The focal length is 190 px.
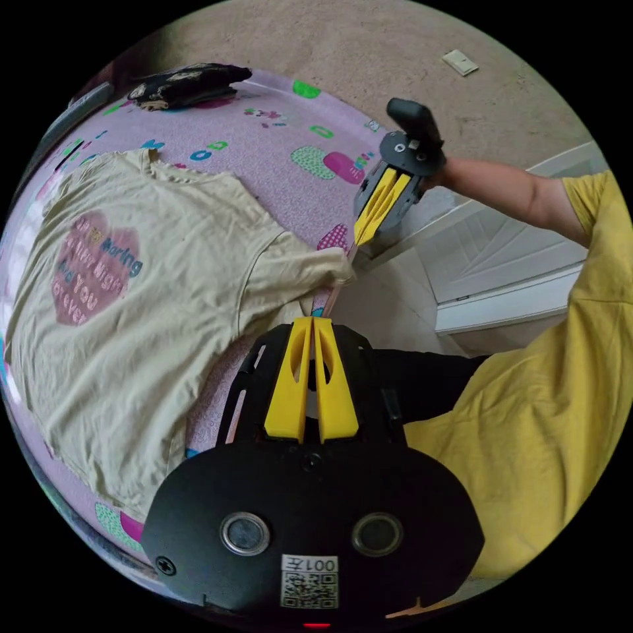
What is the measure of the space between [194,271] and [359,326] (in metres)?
1.055

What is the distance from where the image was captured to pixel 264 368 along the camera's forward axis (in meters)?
0.083

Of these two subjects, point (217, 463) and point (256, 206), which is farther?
point (256, 206)

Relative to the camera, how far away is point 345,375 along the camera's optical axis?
0.271 feet

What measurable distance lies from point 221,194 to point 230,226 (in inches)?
2.90

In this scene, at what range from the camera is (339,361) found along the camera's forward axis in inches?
3.52

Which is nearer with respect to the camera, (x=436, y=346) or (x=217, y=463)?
(x=217, y=463)

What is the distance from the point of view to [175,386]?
0.178 m

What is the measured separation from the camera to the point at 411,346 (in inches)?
52.38

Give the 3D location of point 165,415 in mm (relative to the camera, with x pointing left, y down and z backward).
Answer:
(187, 113, -162)

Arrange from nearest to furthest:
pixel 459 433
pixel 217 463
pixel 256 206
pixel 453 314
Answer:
pixel 217 463, pixel 459 433, pixel 256 206, pixel 453 314

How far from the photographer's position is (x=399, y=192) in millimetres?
151

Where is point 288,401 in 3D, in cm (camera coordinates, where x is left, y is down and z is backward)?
(1.2, 3.2, -7.1)

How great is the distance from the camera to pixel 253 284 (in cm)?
22.5

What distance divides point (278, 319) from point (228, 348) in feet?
0.258

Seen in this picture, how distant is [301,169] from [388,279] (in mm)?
1163

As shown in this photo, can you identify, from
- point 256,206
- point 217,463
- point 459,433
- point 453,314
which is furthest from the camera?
point 453,314

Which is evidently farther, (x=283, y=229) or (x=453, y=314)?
(x=453, y=314)

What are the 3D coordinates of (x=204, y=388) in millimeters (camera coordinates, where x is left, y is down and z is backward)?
(147, 85, -202)

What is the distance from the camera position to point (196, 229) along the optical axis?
0.207 metres

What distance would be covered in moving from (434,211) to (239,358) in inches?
37.26

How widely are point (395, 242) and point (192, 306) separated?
94.6cm

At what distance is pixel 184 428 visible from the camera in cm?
17.5
